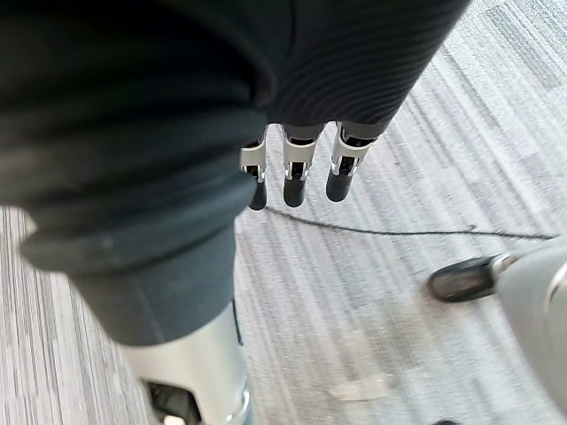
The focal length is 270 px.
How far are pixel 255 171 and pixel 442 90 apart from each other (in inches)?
23.70

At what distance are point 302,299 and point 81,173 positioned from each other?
0.556 metres

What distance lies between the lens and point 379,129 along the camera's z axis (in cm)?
11.6

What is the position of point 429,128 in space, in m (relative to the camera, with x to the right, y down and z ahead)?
(0.315, -0.197, 0.553)

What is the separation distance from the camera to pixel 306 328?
55.6 centimetres

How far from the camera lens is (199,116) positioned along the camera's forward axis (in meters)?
0.050

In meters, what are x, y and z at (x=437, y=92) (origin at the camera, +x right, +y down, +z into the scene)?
(0.337, -0.277, 0.563)

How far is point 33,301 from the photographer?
91.5 centimetres

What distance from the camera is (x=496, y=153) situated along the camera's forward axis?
0.513 m

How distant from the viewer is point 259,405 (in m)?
0.564

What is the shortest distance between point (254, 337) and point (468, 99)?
670 millimetres

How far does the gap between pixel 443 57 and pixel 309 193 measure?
1.343 feet

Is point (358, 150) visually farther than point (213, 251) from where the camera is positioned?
Yes

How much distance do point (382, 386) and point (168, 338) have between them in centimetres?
56.5

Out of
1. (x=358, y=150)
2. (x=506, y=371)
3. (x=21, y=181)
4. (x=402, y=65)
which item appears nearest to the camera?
(x=21, y=181)

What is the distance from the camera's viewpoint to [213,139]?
2.10 inches

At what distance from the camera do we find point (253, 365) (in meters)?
0.580

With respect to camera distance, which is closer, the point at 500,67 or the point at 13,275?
the point at 500,67

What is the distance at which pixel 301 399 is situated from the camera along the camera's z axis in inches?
21.21

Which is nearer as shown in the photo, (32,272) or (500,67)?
(500,67)

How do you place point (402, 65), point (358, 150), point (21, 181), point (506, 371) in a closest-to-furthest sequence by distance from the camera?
point (21, 181), point (402, 65), point (358, 150), point (506, 371)

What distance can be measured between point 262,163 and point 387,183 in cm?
47.5

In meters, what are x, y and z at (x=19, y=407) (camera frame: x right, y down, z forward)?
(-0.875, 0.624, 0.877)
